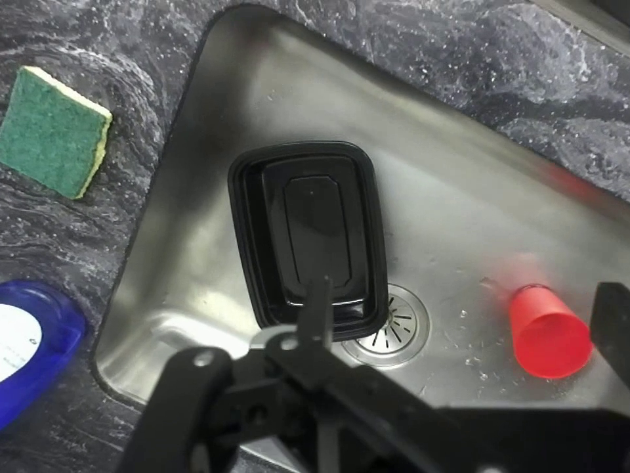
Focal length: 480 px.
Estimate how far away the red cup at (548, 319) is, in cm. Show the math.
Physical span ≈ 9.9 cm
Opposite edges: (544, 286), (557, 378)
Span in the image = √((557 − 544)² + (378 − 286)²) = 93 px
Depth = focal length × physical span ÷ span in the image = 480 × 9.9 ÷ 93 = 51.1 cm
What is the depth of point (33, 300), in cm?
41.0
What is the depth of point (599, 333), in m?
0.16
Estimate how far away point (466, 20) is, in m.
0.34
